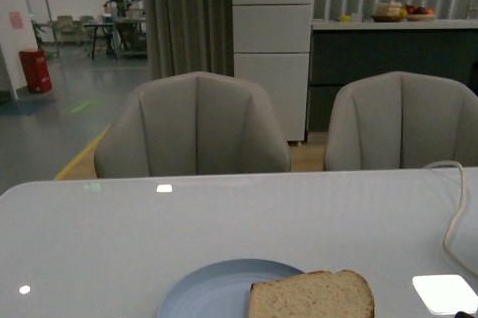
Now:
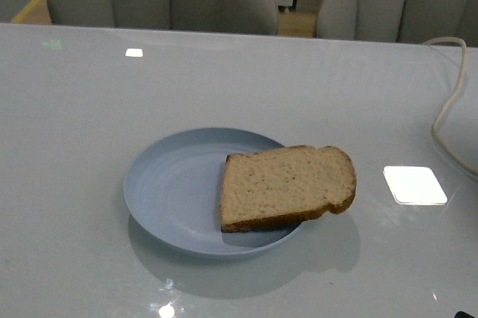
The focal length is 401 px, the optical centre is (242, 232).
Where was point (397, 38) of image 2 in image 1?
[400, 164]
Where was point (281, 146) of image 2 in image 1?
[301, 272]
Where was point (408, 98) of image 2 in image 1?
[417, 217]
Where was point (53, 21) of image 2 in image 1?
[98, 176]
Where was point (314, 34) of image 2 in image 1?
[324, 165]
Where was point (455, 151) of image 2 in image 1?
[470, 264]
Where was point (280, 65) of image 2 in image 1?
[295, 197]
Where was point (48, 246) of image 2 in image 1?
out of view
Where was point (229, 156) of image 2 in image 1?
[253, 285]
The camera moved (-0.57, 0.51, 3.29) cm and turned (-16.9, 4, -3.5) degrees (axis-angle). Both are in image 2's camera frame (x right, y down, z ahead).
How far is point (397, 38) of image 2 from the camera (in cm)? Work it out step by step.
Match in image 1: (400, 164)
Lens distortion: small
With the camera's turn undone = (400, 164) rotated by (16.9, -4, 3.5) degrees = (390, 46)
Shift in y = 46 − 38 = 8 px, too small to triangulate
Depth by eye ≈ 94.4 cm
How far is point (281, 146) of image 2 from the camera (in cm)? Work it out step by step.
Match in image 1: (301, 272)
Lens distortion: small
With the camera's turn undone = (301, 272) rotated by (16.9, -4, 3.5) degrees = (274, 155)
Shift in y = 155 − 146 = 9 px, too small to triangulate
Depth by eye ≈ 46.2 cm
